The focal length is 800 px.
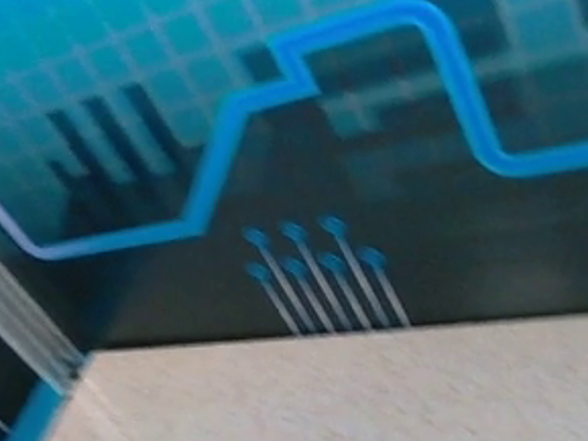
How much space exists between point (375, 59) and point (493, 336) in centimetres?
25.8

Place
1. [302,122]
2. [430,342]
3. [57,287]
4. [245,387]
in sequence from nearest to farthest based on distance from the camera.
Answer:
[302,122] < [430,342] < [245,387] < [57,287]

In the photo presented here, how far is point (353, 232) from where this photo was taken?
26.00 inches

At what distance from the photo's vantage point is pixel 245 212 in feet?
2.232

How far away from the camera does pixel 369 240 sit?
663mm

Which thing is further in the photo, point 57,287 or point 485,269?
point 57,287

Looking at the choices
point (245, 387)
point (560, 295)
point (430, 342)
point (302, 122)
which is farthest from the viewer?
point (245, 387)

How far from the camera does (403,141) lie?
586 mm

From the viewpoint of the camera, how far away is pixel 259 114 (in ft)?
1.984

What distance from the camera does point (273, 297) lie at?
746 mm

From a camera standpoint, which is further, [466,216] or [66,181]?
[66,181]

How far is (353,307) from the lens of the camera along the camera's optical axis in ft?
2.370

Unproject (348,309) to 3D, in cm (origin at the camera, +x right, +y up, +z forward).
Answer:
(4.7, -8.1, 72.6)

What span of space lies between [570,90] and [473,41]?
0.223 feet

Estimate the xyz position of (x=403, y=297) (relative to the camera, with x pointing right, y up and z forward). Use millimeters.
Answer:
(91, -66, 696)

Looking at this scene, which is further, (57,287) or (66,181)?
(57,287)

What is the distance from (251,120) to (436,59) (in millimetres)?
147

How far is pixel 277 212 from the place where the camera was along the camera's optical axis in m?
0.670

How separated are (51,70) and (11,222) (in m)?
0.218

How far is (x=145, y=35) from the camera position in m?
0.583

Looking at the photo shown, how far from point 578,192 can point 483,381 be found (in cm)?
16.4

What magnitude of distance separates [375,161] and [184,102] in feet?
0.499

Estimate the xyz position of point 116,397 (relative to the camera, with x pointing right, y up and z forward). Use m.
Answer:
(-0.186, -0.186, 0.816)
